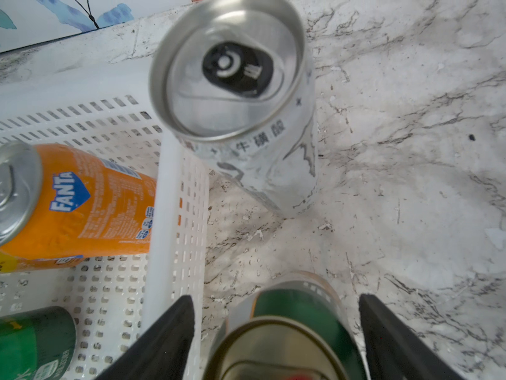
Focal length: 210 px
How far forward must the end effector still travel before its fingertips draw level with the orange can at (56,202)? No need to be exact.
The gripper's remaining advance to be level with the orange can at (56,202) is 3 centimetres.
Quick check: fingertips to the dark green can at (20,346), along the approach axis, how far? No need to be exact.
In the gripper's forward direction, the gap from the tips to the dark green can at (20,346) measures 3 centimetres.
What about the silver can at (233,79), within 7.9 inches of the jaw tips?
Yep
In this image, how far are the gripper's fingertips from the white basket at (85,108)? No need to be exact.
From the fingertips, the distance to the white basket at (85,108) comes to 19 centimetres.
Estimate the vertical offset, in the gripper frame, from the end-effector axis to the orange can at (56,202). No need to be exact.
The TCP, moving up or down in gripper coordinates to center on the orange can at (56,202), needs to go 3 centimetres up.
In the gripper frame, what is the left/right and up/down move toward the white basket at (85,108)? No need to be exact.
The in-plane displacement from the gripper axis to the white basket at (85,108) amounts to 14 centimetres to the left and 7 centimetres up.
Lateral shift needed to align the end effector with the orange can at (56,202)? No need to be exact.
In the left-right direction, the orange can at (56,202) is displaced from the claw by 11 centimetres to the left.
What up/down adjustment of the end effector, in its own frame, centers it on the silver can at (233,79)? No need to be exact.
The TCP, moving up or down in the gripper's own frame to center on the silver can at (233,79), needs to go 9 centimetres up.
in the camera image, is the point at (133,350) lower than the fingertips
Yep.
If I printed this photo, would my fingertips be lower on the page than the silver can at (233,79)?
Yep.
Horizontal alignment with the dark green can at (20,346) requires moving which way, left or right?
The dark green can at (20,346) lies to the gripper's left.
